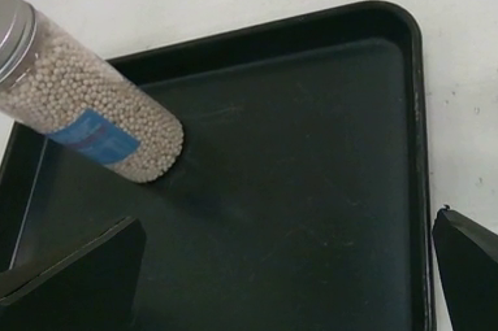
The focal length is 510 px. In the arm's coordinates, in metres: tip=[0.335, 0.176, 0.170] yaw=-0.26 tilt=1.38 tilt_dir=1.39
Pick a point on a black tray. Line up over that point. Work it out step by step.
Black tray: pixel (285, 284)
Going straight down, the gripper lands at: (407, 316)
Error right in the image: about -0.069 m
Error up in the image: about 0.024 m
Image right, in the arm's axes = (cos(yaw), sin(yaw)) = (cos(-0.26), sin(-0.26)) = (0.966, -0.257)
Image up, in the arm's axes = (-sin(yaw), cos(yaw)) = (0.257, 0.966)
Move = error right * image right + error up * image up = -0.069 * (0.966, -0.257) + 0.024 * (0.257, 0.966) = (-0.060, 0.041) m
Target = tip + move = (0.335, 0.176) + (-0.060, 0.041) = (0.275, 0.217) m
Distance to move = sqrt((-0.060)^2 + 0.041^2) = 0.073 m
Lined up already (within 0.02 m)? 0.073 >= 0.02, so no
